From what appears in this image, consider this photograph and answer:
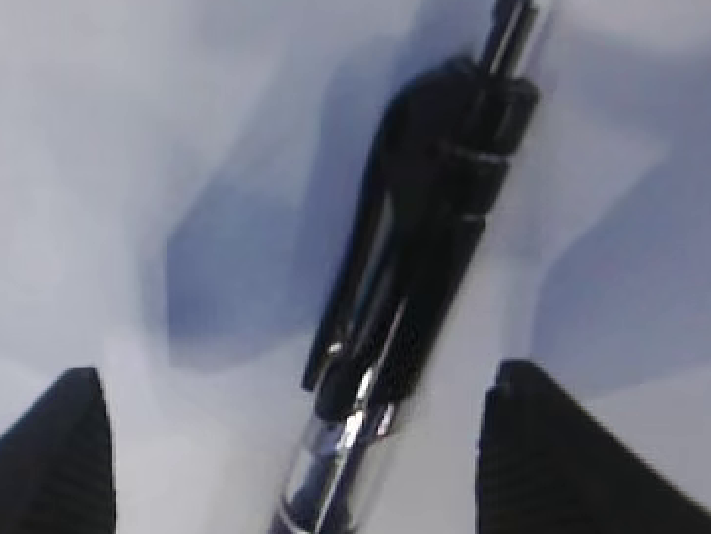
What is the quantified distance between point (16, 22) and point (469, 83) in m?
0.056

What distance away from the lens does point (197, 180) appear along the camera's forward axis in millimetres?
123

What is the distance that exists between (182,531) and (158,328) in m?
0.035

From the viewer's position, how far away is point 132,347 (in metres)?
0.135

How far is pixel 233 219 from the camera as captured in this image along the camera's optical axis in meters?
0.125

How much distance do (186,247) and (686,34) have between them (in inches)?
2.62

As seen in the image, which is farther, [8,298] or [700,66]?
[8,298]

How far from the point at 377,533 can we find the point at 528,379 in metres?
0.047

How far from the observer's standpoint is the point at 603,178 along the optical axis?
0.392 feet

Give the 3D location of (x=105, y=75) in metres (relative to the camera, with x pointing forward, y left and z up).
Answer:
(0.117, 0.031, 0.024)

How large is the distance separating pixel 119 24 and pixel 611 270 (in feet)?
0.225

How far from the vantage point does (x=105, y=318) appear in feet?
0.438

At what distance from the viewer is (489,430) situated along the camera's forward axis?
11.4 centimetres

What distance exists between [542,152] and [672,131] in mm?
15

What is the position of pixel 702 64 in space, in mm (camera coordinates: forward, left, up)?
(112, -40, 23)

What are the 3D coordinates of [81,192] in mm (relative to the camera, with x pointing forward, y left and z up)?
(125, 36, 10)

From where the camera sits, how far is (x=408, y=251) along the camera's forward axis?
116mm

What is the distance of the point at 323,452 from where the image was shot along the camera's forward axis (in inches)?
5.14

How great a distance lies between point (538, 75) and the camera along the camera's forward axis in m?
0.114
